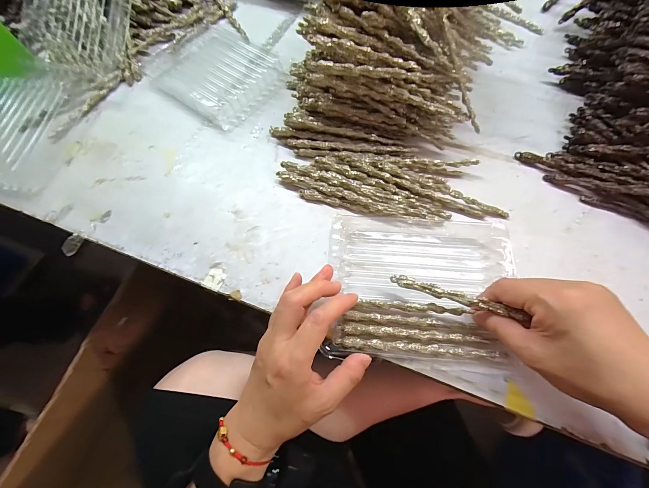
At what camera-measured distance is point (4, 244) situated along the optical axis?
1019mm

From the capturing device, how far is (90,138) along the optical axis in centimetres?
40.4

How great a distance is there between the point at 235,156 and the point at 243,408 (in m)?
0.290

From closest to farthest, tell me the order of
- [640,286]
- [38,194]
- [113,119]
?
[640,286] < [38,194] < [113,119]

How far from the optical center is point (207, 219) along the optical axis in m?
0.345

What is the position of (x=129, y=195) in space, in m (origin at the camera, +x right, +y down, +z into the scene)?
(-0.245, -0.061, 0.365)

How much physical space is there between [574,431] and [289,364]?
24.7cm

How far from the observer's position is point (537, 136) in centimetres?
37.5

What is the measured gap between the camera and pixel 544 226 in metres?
0.324

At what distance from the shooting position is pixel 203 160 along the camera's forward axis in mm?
380

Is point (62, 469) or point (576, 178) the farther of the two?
point (62, 469)

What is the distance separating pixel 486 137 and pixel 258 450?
430 mm

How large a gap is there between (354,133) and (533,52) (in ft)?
1.050

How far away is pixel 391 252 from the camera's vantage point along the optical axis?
32.0cm

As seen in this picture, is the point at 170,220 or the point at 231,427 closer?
the point at 231,427

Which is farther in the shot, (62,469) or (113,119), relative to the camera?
(62,469)

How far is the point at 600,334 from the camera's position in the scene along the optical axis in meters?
0.190

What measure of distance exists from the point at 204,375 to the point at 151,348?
39.5 cm

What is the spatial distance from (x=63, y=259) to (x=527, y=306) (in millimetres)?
1317

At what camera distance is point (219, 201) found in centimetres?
35.4

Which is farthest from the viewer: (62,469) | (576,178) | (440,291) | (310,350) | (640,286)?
(62,469)

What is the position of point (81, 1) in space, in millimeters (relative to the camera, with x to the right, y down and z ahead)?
(-365, -363, 435)

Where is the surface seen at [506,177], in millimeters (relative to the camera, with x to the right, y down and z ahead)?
(220, -80, 351)
